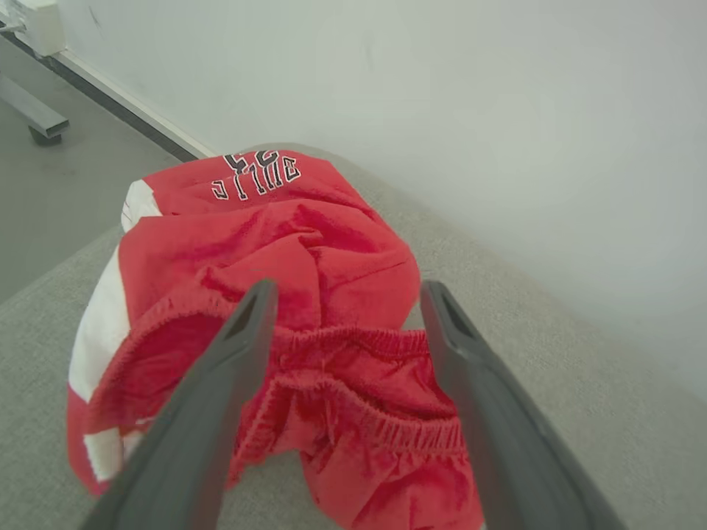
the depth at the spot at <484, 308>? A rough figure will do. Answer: approx. 27 cm
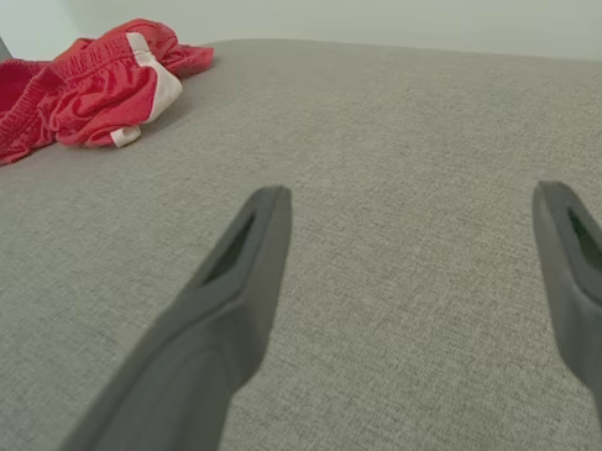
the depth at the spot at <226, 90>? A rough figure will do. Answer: approx. 47 cm
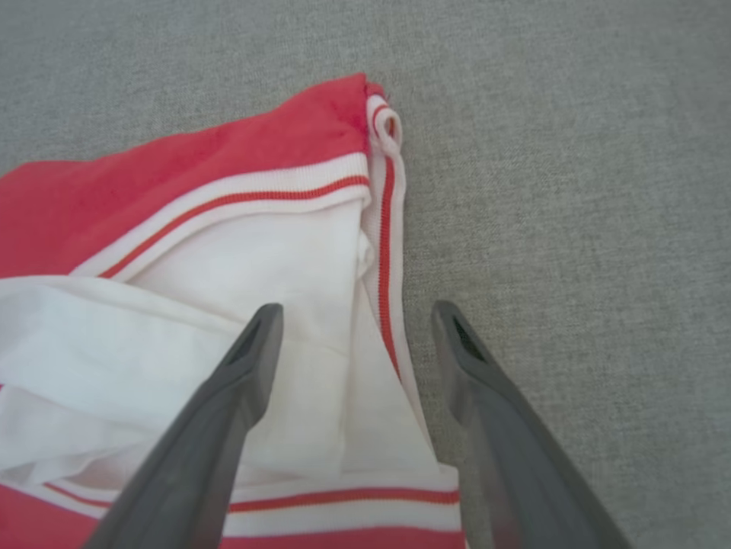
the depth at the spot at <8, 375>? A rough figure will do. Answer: approx. 11 cm
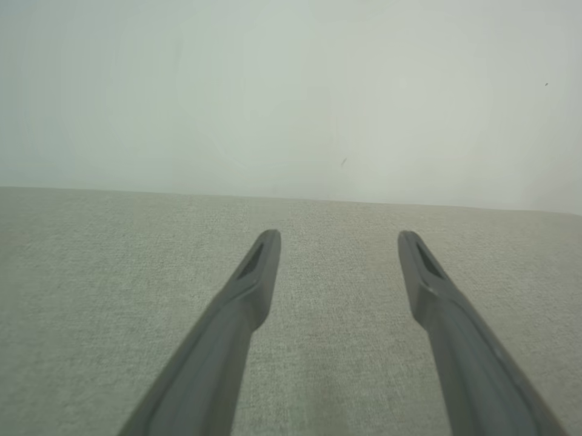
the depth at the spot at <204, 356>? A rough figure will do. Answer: approx. 7 cm
